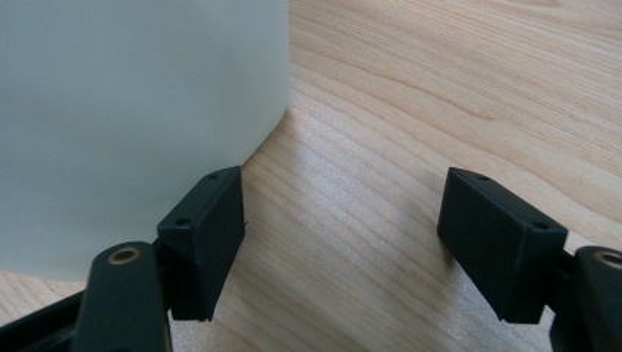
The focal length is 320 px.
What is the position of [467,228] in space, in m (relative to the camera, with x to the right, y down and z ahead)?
(0.040, 0.013, 0.081)

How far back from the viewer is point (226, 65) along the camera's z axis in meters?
0.085

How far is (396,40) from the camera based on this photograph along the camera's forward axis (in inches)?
6.05

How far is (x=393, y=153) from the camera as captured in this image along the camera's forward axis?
122 millimetres

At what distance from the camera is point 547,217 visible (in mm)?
68

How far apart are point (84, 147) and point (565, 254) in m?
0.104

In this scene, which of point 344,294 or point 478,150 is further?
point 478,150

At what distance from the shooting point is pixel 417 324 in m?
0.093

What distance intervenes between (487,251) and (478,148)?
0.198 ft

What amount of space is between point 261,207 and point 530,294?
79 millimetres

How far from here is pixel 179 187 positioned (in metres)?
0.081

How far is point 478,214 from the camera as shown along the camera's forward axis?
7.7cm

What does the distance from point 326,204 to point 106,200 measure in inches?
2.58

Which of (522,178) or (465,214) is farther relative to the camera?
(522,178)

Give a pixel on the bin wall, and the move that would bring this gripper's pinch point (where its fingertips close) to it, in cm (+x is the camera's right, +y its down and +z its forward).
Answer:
(134, 110), offset (-4.8, -2.1, -4.2)

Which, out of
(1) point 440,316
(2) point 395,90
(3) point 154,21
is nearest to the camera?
(3) point 154,21

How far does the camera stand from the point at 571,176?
0.116 m

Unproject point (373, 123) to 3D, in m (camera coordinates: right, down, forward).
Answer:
(0.025, -0.021, 0.129)
